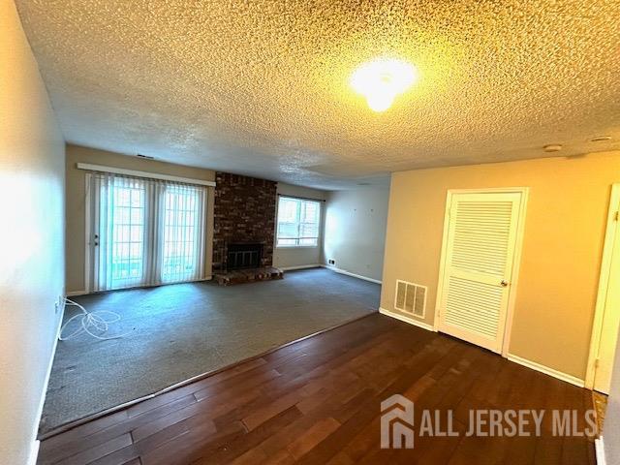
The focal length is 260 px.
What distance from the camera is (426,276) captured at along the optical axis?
372cm

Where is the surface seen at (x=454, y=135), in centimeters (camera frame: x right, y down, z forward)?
(131, -88, 231)

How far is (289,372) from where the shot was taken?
245 cm

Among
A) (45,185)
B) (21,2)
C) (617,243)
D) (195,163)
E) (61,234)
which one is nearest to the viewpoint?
(21,2)

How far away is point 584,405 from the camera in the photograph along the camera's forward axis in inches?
89.2

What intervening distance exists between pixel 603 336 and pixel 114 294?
6.21 metres

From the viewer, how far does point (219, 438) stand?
169 cm

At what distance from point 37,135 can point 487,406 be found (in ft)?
12.8

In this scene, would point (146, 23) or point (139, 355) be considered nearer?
point (146, 23)

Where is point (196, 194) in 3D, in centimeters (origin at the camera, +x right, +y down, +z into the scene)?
(-226, -76, 507)

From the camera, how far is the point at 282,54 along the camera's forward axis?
1.33m

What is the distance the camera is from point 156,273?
4.70m

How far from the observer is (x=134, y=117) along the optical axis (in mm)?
2406

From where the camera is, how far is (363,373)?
8.22 feet

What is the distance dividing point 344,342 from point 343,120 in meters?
2.48

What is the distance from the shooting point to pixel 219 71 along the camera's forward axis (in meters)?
1.52

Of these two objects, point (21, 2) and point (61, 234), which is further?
point (61, 234)

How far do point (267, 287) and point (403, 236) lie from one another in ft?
9.41

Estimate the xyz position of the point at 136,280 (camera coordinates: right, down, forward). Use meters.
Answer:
(-3.09, 0.85, 4.54)

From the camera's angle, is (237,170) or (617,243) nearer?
(617,243)

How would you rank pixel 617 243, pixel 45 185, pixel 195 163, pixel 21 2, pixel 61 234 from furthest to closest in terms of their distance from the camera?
pixel 195 163 > pixel 61 234 > pixel 617 243 > pixel 45 185 > pixel 21 2

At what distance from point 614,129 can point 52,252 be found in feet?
15.8

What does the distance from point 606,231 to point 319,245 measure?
19.6 feet
